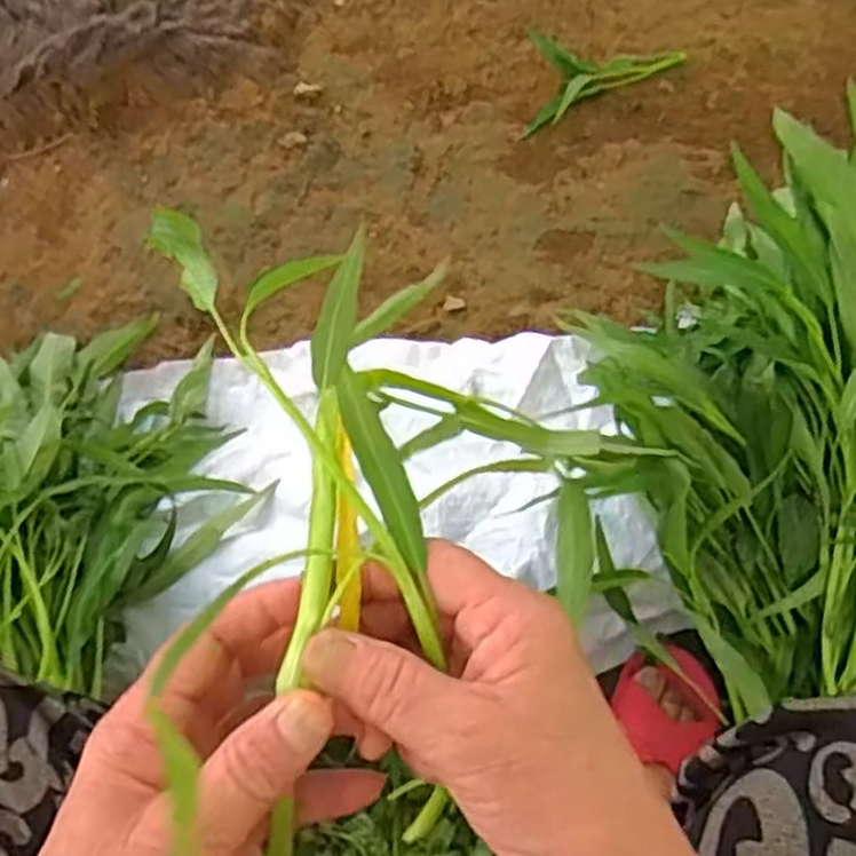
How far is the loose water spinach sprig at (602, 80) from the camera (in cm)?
111.1
